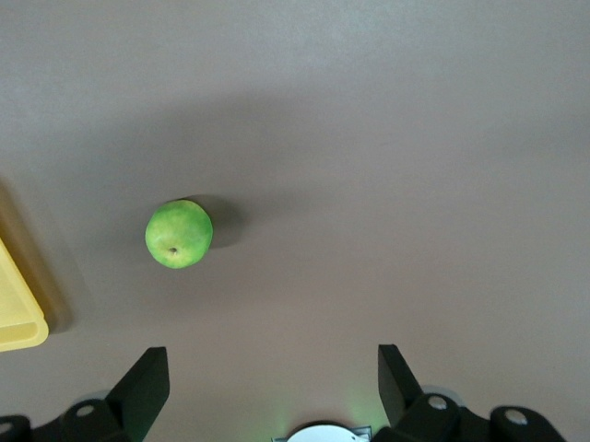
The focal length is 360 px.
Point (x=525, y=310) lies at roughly 55 centimetres from the camera.
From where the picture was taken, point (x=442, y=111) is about 42 centimetres away.
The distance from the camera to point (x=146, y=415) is 13 centimetres.
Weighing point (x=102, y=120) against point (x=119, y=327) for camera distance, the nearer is point (x=102, y=120).
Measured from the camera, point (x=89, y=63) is 39 centimetres away.
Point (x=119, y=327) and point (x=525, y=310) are 63 centimetres apart.
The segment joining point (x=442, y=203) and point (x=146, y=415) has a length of 44 centimetres.
